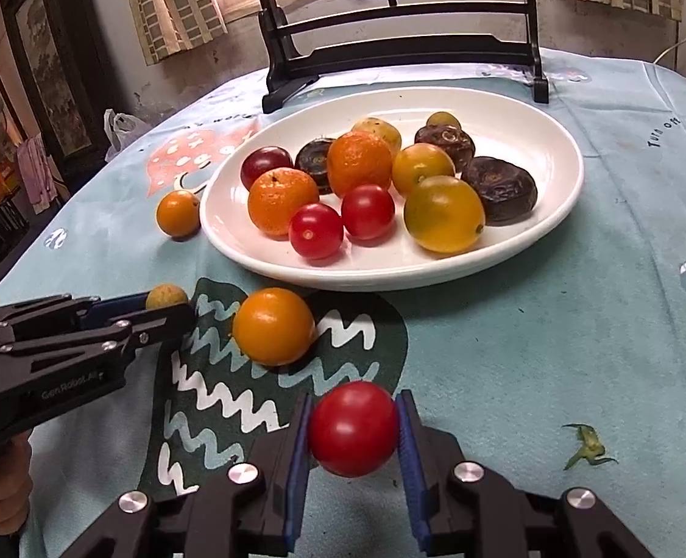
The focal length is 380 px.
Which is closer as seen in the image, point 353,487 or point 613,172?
point 353,487

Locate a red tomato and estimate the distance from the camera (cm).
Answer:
[353, 427], 9.7 cm

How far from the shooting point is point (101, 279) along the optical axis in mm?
271

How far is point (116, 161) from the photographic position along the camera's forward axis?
46.6cm

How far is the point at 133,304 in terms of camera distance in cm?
19.8

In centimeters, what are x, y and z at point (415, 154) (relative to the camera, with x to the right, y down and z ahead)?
(4.1, -7.2, 20.4)

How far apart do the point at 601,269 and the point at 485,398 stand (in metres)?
0.099

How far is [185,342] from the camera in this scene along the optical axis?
0.201 m

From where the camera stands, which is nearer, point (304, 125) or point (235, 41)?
point (304, 125)

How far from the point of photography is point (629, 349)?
128 millimetres

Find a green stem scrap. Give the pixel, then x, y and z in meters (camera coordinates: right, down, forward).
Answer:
(585, 445), at (0.090, 0.061, 0.108)

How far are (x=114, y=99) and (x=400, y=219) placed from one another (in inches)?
64.83

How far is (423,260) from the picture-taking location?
18.8 centimetres

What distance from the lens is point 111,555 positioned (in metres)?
0.047

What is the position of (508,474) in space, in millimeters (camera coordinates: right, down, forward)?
(59, 69, 111)

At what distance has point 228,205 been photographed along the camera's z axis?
25.0 centimetres

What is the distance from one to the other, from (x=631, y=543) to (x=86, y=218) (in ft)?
1.647

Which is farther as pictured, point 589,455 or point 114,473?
point 114,473

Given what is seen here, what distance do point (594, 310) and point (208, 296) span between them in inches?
8.35
